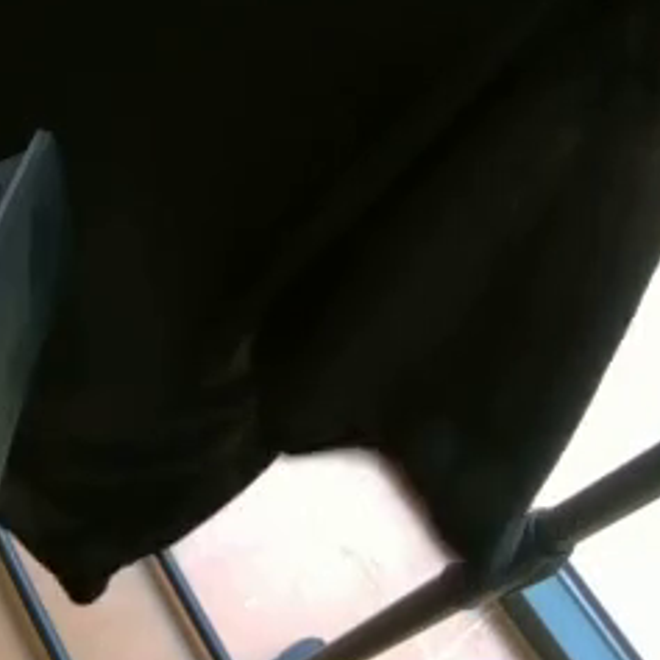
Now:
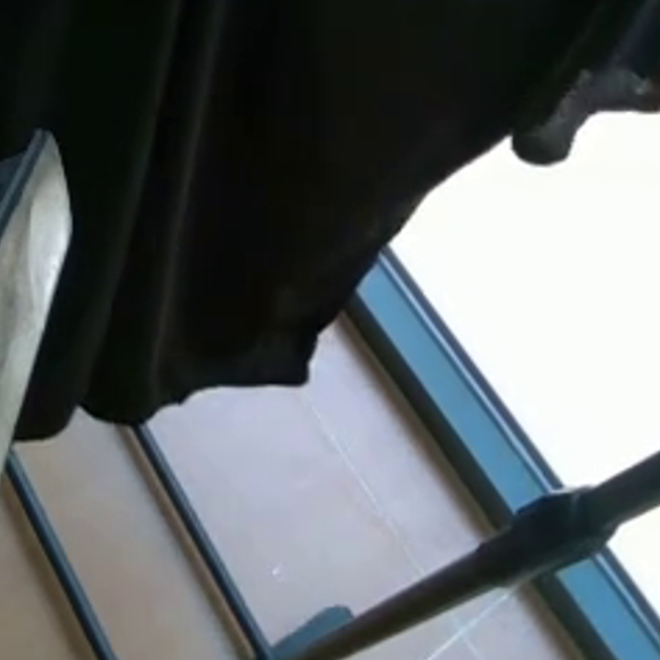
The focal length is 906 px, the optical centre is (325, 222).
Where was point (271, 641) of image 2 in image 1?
out of view
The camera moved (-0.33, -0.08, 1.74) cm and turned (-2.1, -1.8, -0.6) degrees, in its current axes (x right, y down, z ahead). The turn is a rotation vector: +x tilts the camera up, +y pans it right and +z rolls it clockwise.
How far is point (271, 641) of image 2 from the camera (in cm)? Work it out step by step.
Match in image 1: out of view, so can't triangulate
Depth ≈ 119.5 cm
